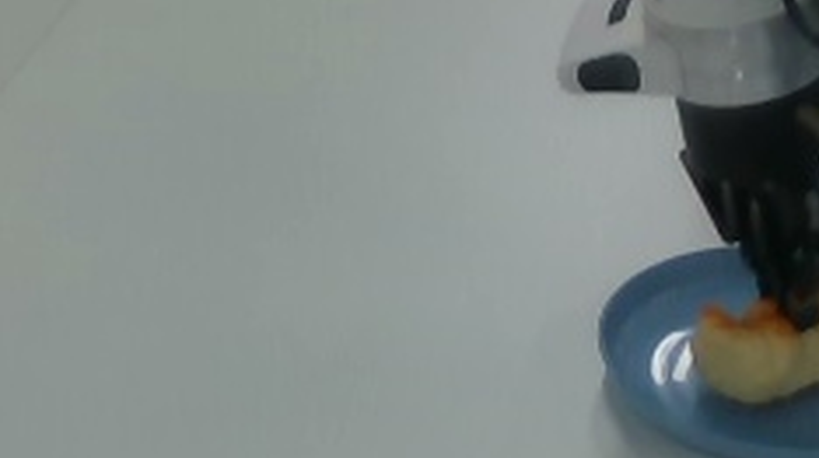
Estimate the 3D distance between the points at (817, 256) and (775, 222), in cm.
3.5
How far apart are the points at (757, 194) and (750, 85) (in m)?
0.099
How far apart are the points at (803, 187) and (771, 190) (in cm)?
2.1
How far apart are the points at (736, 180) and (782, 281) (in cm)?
8.7
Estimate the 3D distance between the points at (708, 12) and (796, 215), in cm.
13.5
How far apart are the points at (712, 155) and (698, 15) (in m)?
0.093
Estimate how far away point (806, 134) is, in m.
1.037
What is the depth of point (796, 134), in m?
1.035
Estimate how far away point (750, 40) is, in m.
0.987
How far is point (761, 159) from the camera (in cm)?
104.2
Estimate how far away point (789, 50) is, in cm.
99.4
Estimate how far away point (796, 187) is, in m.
1.054
